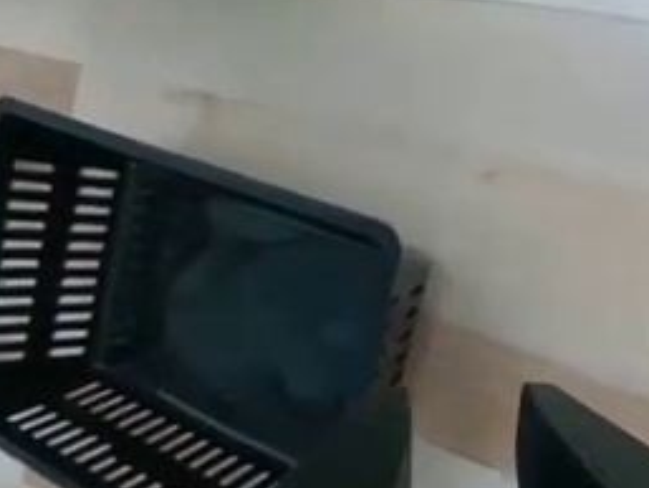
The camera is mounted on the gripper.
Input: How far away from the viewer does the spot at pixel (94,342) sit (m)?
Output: 0.33 m.
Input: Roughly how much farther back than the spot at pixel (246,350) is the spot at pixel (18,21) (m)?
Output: 0.06 m.
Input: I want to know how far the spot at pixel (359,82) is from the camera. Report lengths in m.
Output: 0.27 m.
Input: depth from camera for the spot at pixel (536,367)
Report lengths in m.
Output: 0.24 m.
